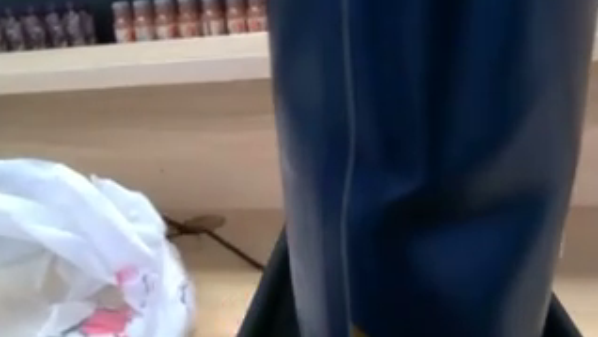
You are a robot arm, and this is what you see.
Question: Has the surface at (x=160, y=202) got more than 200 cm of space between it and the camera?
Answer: no

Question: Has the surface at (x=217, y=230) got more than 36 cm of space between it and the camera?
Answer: yes

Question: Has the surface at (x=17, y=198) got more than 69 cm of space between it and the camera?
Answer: no

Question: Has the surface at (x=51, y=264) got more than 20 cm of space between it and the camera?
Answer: yes

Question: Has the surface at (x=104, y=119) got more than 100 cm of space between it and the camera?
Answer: no

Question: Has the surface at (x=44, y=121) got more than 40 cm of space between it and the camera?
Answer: yes

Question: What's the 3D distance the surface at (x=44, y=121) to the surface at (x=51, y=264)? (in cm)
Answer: 20.5 cm

